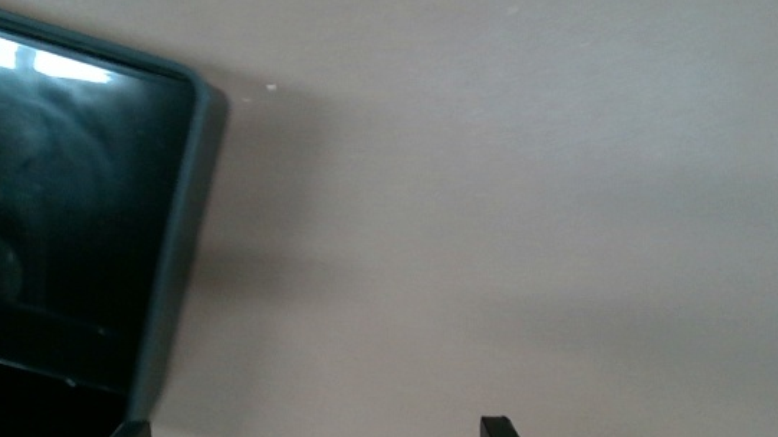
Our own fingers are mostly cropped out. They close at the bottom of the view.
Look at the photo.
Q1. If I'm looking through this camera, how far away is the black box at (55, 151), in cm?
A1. Somewhere near 34.6 centimeters.

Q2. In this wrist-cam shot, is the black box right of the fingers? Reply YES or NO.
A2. NO

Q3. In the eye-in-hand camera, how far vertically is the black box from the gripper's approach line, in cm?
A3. Jog 8.5 centimeters up.

